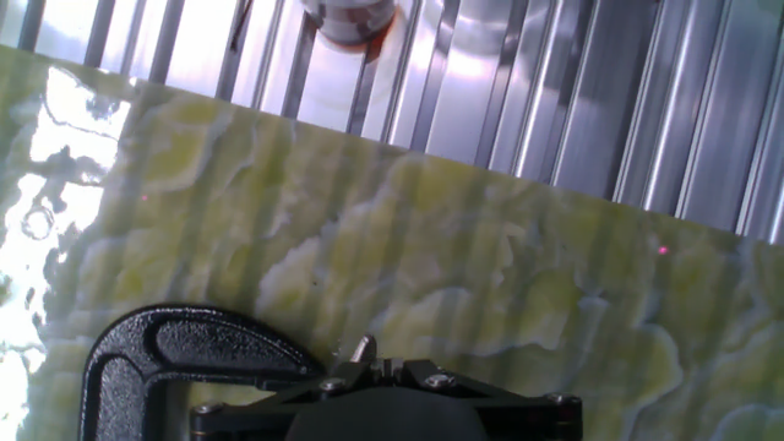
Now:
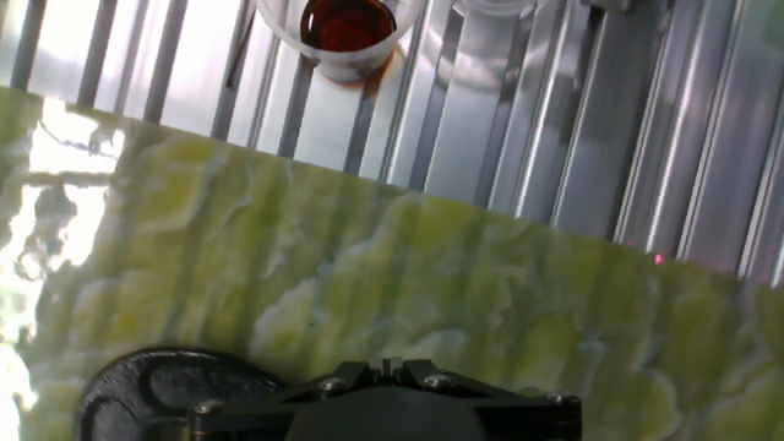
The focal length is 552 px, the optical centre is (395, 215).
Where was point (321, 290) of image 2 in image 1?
[325, 249]
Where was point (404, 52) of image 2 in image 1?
[406, 14]
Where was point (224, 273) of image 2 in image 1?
[229, 232]
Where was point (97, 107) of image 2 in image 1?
[103, 68]
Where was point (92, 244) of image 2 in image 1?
[99, 203]
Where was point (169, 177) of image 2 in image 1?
[175, 137]
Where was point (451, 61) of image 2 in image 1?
[451, 25]
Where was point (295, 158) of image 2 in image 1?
[299, 119]
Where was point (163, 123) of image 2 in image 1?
[168, 83]
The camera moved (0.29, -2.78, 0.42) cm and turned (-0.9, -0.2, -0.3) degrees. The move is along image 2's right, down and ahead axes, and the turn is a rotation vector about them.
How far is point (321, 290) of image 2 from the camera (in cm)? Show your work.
Same point in image 1: (325, 249)
Lens distortion: small
Corrected for the turn = (325, 249) rotated by (0.9, 0.2, 0.3) degrees = (327, 240)
Parallax in y = 240 − 290 = -50 px
Pixels from centre = 240 − 215 = 25 px
Depth = (focal length × move down − pixels from centre × move ahead) ÷ parallax = (552 × (-2.78) − 25 × 0.42) ÷ (-50) = (-1534.56 − 10.5) ÷ (-50) = -1545.06 ÷ (-50) = 30.9 cm
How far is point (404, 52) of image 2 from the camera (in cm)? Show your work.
Same point in image 1: (406, 14)
Lens distortion: small
Corrected for the turn = (406, 14) rotated by (0.9, 0.2, 0.3) degrees = (409, 4)
Parallax in y = 4 − 52 = -48 px
Pixels from centre = 4 − 215 = -211 px
Depth = (focal length × move down − pixels from centre × move ahead) ÷ parallax = (552 × (-2.78) − (-211) × 0.42) ÷ (-48) = (-1534.56 − (-88.62)) ÷ (-48) = -1445.94 ÷ (-48) = 30.1 cm
